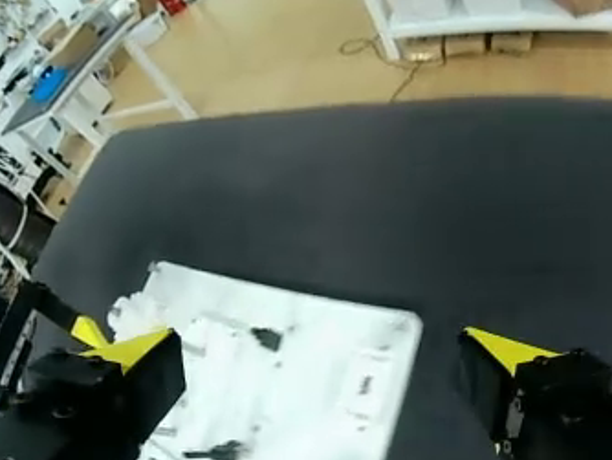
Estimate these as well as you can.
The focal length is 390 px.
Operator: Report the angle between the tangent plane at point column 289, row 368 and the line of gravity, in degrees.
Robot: 90
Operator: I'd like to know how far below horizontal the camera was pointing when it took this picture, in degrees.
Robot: 48
